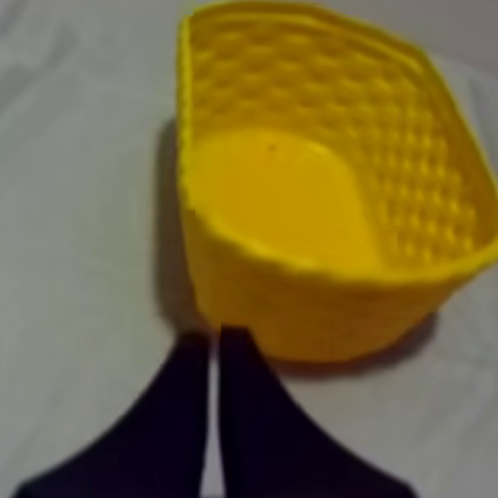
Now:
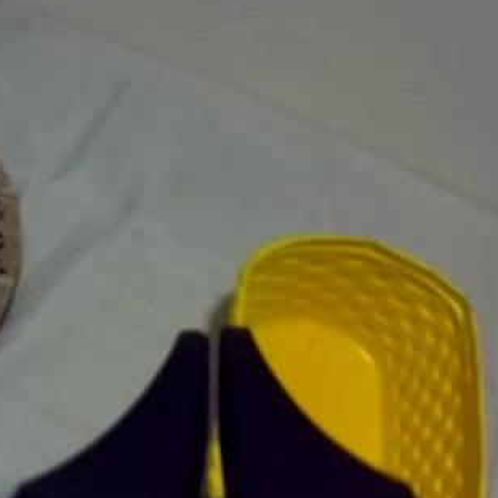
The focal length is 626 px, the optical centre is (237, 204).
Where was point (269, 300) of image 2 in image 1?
[217, 98]
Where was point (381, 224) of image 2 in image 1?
hidden
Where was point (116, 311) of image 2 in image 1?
[56, 139]
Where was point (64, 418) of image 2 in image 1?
[11, 241]
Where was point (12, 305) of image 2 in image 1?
out of view
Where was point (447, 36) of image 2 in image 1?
out of view
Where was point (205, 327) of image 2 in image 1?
[153, 147]
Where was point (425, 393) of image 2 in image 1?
[405, 163]
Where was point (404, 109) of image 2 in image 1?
out of view
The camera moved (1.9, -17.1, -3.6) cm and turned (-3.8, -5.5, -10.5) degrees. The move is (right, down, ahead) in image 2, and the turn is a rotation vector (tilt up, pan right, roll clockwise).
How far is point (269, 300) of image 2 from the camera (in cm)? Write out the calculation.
Same point in image 1: (217, 98)
Lens distortion: small
Without the rotation = (217, 98) rotated by (3.8, 5.5, 10.5) degrees = (301, 58)
Shift in y = 58 - 300 = -242 px
Pixels from centre = 58 - 204 = -146 px
Depth = (focal length * move down - pixels from centre * move ahead) / shift = (626 * (-17.1) - (-146) * (-3.6)) / (-242) = (-10704.6 - 525.6) / (-242) = -11230.2 / (-242) = 46.4 cm
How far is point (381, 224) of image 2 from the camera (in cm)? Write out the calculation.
Same point in image 1: hidden, so can't triangulate
Estimated depth ~ 57.7 cm
